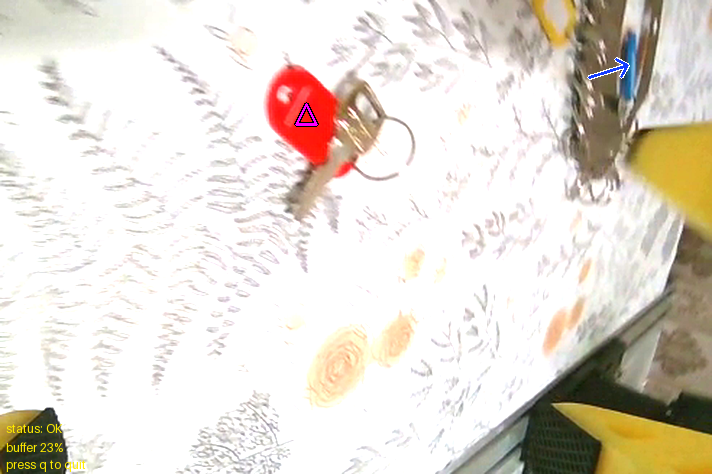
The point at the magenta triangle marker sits 112 mm from the gripper's fingertips.
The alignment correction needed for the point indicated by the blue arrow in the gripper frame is 218 mm right and 7 mm up.
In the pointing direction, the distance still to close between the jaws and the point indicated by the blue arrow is 305 mm.
